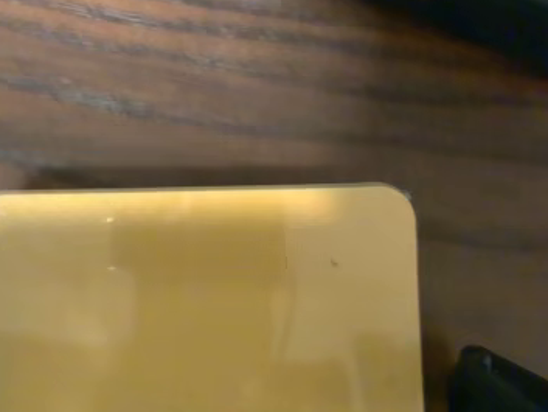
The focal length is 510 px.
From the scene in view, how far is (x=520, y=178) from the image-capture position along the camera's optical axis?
11.0 cm

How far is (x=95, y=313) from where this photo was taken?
0.279 ft

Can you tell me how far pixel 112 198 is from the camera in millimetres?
87

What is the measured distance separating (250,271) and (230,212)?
11 millimetres

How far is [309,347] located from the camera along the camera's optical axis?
0.09 m

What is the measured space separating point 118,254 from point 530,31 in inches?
3.32

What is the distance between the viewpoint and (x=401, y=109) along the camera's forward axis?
0.353ft

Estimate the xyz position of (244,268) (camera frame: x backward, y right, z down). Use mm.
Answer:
(-90, -5, 11)

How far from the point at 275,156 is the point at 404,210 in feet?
0.09

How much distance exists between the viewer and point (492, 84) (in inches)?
4.34

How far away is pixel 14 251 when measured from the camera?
0.274 feet

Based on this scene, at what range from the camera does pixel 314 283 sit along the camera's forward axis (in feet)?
0.30

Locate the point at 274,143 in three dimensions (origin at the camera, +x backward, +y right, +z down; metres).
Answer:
(-0.104, 0.000, -0.013)

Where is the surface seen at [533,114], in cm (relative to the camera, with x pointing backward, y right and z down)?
(-11.1, 5.2, -1.9)

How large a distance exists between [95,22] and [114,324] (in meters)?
0.06

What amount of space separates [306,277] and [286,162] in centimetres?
2.5

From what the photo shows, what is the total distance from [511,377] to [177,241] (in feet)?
0.19

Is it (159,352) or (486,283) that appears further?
(486,283)

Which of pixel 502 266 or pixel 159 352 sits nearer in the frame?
pixel 159 352

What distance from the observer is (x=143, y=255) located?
8.7 centimetres
